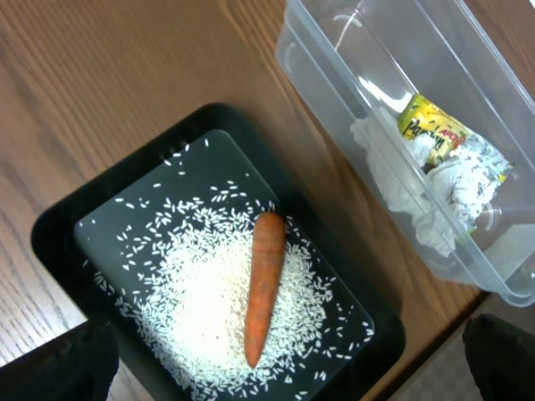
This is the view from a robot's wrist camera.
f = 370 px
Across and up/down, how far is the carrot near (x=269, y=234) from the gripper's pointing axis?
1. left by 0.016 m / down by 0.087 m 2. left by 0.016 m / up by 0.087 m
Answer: 1. left by 0.016 m / down by 0.087 m
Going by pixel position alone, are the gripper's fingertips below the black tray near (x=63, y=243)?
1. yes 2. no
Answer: 1. yes
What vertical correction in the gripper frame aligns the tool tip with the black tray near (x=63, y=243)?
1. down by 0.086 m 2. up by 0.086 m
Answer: 1. down by 0.086 m
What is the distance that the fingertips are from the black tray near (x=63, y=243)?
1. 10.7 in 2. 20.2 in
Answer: 1. 10.7 in
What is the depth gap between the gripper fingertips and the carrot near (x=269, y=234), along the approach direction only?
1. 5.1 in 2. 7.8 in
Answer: 2. 7.8 in
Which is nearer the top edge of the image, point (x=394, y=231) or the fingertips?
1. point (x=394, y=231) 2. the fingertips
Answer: 1. point (x=394, y=231)
